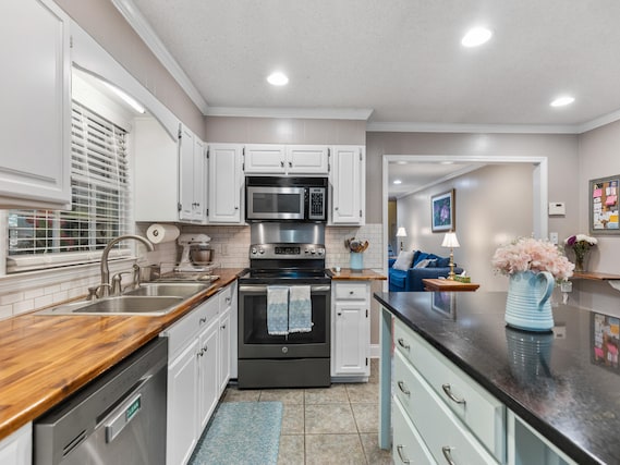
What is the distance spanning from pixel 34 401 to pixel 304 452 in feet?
5.34

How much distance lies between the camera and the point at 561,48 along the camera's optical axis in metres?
2.04

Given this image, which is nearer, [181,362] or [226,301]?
[181,362]

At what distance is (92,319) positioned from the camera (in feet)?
4.31

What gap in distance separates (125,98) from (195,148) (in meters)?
0.90

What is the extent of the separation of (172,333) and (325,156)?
84.3 inches

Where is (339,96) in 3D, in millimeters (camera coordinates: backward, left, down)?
(-2780, -264, -1211)

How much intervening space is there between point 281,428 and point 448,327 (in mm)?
1496

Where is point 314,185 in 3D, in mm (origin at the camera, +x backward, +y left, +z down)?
(-2988, -44, -447)

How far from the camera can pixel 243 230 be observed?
10.6 feet

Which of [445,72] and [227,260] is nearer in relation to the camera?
[445,72]

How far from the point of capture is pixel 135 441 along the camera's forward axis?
1.08 metres

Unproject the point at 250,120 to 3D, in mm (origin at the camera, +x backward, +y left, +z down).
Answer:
(-3086, 587, -1104)

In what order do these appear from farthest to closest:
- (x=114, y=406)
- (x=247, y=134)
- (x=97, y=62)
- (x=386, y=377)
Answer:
(x=247, y=134) > (x=386, y=377) > (x=97, y=62) > (x=114, y=406)

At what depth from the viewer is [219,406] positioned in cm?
236

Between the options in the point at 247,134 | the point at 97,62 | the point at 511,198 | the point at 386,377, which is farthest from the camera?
the point at 511,198

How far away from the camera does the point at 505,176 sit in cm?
467

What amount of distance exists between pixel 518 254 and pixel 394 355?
0.79 m

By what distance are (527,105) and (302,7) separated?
2.46 metres

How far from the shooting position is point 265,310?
8.75 ft

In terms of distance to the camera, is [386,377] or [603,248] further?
[603,248]

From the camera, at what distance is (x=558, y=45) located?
6.58 feet

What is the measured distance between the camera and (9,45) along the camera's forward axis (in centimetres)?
95
